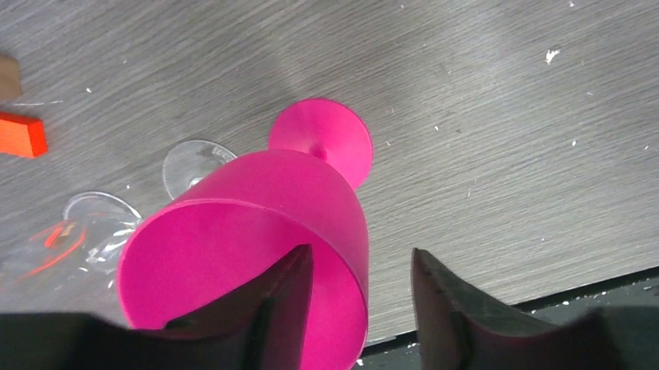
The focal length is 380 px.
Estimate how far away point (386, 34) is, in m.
0.230
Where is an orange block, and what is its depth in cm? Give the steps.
Pixel: (22, 142)
Edge pixels: (23, 116), (23, 156)
Apparent size = 156 - 116 = 40 px
True size ≈ 2.8 cm
Depth = focal length · true size / apparent size = 380 · 2.8 / 40 = 26.6 cm
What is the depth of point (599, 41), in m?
0.226
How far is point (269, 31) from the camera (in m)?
0.233
